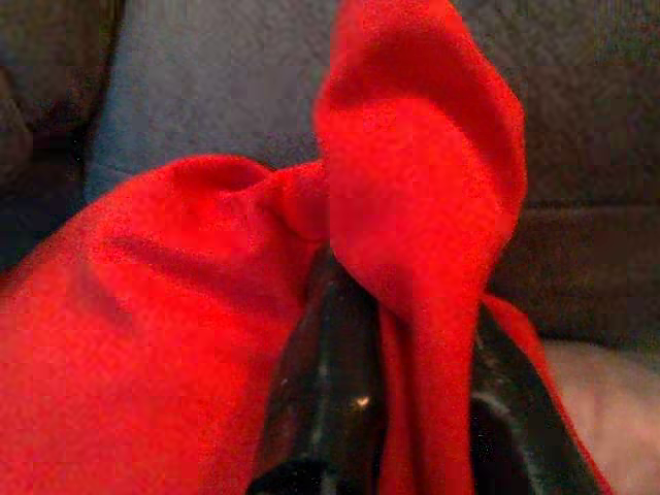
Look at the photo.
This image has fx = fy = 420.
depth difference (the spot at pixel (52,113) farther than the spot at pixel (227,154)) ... 2.2 cm
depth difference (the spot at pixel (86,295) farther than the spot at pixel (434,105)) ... 3.0 cm
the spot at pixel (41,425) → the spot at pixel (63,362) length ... 1.2 cm
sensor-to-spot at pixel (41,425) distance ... 8.1 cm
